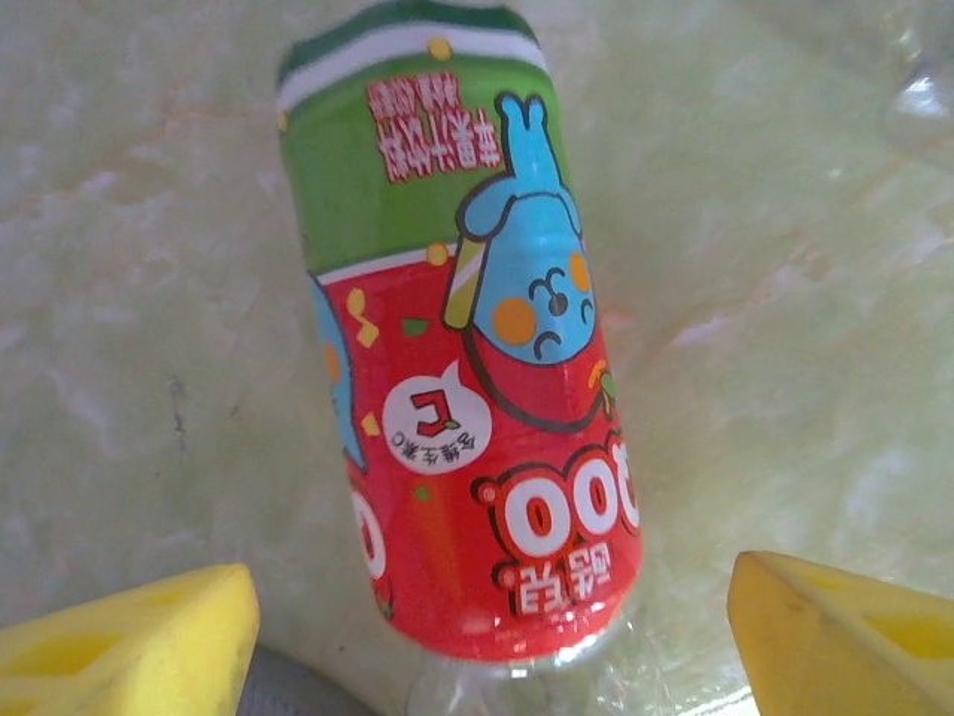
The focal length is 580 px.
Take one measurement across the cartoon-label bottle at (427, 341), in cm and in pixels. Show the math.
Physical size ≈ 5.5 cm
Edge pixels: (327, 362), (597, 308)
Size in pixels = √((597 - 327)² + (362 - 308)²) = 275 px
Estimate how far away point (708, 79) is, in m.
0.14
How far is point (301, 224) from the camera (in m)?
0.12
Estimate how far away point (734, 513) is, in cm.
14.6
